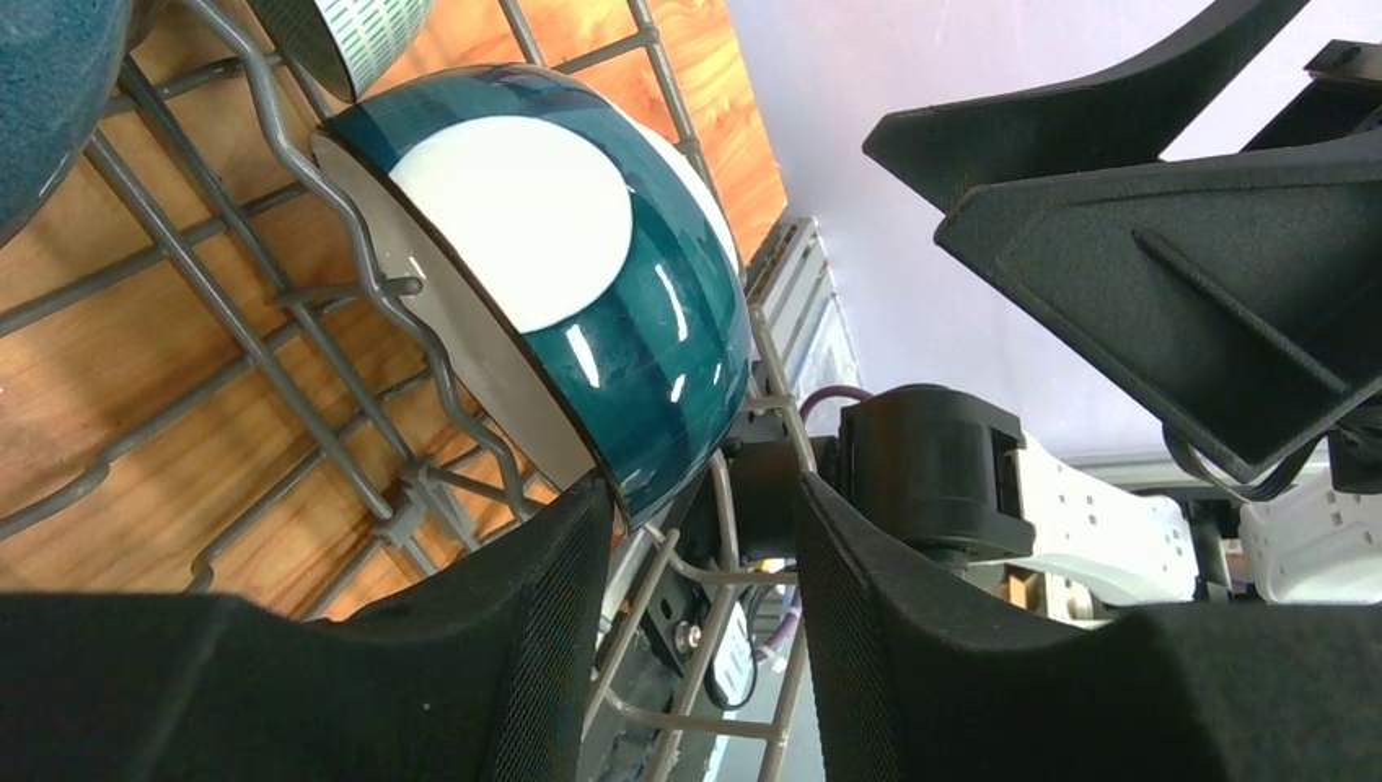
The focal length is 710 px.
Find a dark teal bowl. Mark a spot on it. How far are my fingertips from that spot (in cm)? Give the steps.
Where the fingertips would meet: pixel (700, 485), depth ≈ 14.9 cm
Dark teal bowl: pixel (530, 199), depth ≈ 12.0 cm
Ahead = object depth − fingertip depth = 12.0 − 14.9 = -2.9 cm
Right of the fingertips ≈ -2.9 cm
Down from the fingertips ≈ -5.2 cm
Straight-line distance = √(ahead² + right² + down²) = √((-2.9)² + (-2.9)² + (-5.2)²) = 6.6 cm
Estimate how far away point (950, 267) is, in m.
0.600
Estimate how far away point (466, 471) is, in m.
0.225
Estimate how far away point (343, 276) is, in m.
0.196
